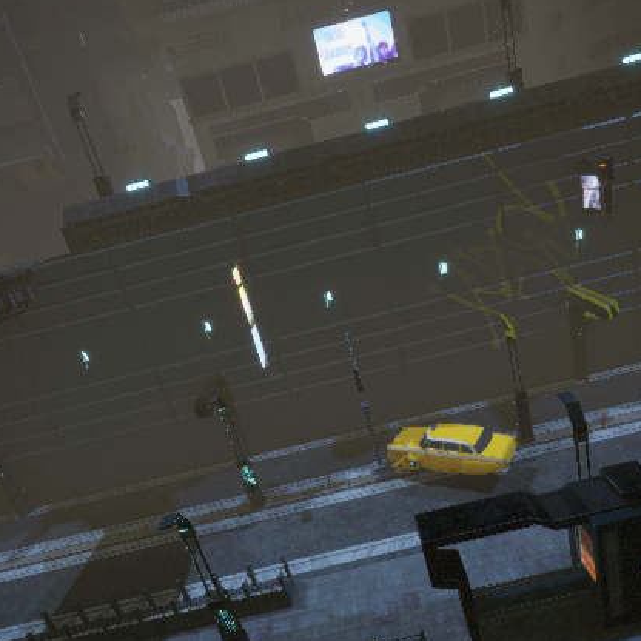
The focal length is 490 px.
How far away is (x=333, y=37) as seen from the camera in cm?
3433

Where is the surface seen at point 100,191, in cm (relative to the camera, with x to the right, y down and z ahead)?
(-1053, -614, 2540)

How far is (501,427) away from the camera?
22.1 metres

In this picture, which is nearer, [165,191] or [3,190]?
[165,191]

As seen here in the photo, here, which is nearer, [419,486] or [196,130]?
[419,486]

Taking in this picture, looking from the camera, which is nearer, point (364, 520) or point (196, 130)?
point (364, 520)

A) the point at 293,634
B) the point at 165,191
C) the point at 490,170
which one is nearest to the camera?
the point at 293,634

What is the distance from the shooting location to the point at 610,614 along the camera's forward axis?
1168 cm

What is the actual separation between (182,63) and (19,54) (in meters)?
10.4

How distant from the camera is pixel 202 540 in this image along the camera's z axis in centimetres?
2038

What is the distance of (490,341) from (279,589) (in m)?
15.2

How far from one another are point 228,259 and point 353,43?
20245 millimetres

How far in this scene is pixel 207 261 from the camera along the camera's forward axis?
23.4 metres

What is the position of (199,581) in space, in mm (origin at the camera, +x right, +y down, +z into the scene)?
(-4404, 9678, 18033)

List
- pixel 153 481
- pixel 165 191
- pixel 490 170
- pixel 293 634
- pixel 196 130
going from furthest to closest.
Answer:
pixel 196 130
pixel 153 481
pixel 165 191
pixel 490 170
pixel 293 634

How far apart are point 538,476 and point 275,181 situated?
16.8 m

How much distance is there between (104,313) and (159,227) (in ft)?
16.2

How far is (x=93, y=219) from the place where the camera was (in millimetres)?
23612

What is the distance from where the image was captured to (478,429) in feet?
61.4

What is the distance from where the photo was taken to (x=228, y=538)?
65.6 ft

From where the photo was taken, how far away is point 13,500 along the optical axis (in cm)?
2628

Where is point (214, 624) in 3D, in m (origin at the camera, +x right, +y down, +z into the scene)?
(-3.41, 9.99, 15.85)

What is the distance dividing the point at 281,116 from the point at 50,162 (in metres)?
16.2
